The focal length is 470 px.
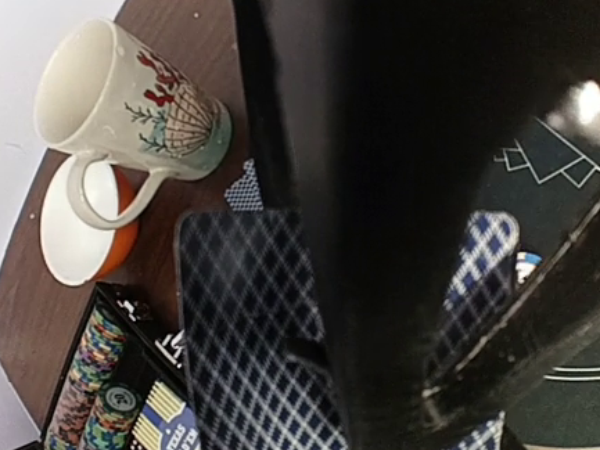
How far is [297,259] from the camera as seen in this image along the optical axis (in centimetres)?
6.7

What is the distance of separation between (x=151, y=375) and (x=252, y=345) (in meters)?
0.345

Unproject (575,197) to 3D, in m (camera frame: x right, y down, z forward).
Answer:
(0.167, -0.015, 0.248)

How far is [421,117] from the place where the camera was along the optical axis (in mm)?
28

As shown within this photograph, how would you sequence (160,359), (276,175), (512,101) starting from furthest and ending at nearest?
(160,359) > (276,175) > (512,101)

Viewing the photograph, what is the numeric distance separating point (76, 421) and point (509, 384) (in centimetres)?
42.8

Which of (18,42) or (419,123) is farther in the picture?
(18,42)

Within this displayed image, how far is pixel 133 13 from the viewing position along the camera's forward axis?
0.479m

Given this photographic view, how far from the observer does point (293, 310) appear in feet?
0.223

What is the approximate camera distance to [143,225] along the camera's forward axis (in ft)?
1.350

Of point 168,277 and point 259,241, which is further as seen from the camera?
point 168,277

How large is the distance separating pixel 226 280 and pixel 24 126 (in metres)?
0.549

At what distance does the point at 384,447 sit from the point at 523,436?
0.780 feet

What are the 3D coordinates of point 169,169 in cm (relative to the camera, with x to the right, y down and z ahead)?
(-9.9, -4.1, 34.4)

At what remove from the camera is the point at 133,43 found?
276 millimetres

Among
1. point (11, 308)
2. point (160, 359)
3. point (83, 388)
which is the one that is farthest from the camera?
point (11, 308)

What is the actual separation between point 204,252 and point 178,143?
0.275 metres

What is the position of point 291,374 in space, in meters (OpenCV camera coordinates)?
(-0.002, 0.023, 0.068)

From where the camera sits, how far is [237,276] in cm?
6.7

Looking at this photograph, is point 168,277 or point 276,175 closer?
point 276,175

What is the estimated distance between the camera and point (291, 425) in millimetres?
69

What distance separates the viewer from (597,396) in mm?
225

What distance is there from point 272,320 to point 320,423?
18 mm
